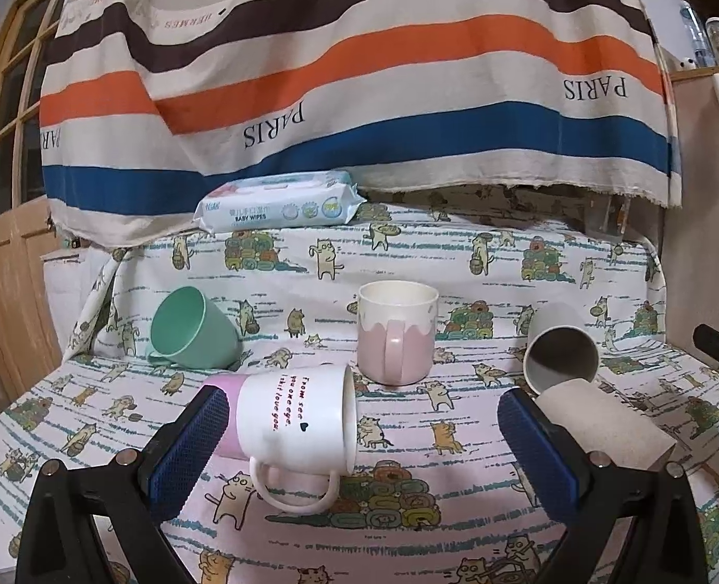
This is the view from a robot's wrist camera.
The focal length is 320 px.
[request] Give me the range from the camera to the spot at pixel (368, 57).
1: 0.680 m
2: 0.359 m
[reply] 2: 0.359 m
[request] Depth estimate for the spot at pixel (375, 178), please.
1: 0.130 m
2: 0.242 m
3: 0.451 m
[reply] 3: 0.451 m
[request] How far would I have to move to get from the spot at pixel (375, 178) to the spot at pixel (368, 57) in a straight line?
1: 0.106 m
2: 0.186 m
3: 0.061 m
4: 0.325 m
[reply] 2: 0.186 m
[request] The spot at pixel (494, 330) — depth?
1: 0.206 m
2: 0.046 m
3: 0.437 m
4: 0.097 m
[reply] 3: 0.437 m
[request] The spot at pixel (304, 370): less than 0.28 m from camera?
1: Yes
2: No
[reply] 1: Yes
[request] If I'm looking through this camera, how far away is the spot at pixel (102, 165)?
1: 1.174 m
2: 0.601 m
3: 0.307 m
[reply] 3: 0.307 m
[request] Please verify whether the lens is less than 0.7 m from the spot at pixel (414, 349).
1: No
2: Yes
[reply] 2: Yes
